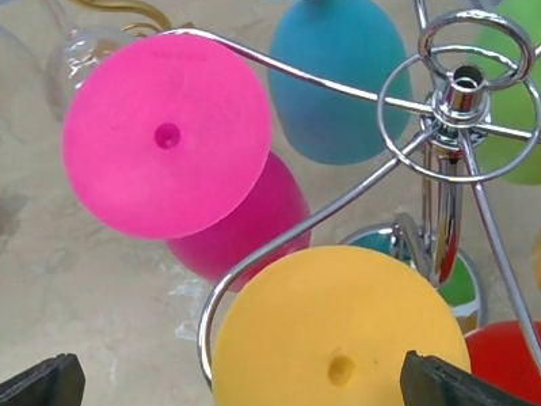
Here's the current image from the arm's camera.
[request] So how far is point (236, 29) from point (483, 310)?
A: 3.775 m
B: 1.759 m
C: 0.819 m
D: 0.382 m
[reply] D
[request] the depth at point (167, 12)?
A: 1.197 m
B: 0.372 m
C: 2.147 m
D: 0.667 m
[reply] D
[request] I want to know how far point (236, 29) is from the camera.
A: 0.367 m
B: 0.208 m
C: 0.645 m
D: 1.134 m
[reply] C
[request] Need the closer of point (259, 145) and point (350, 82) to the camera.
A: point (259, 145)
B: point (350, 82)
[reply] A
[request] depth from camera for point (392, 217)
A: 4.109 m
B: 1.059 m
C: 0.538 m
D: 2.086 m
[reply] C
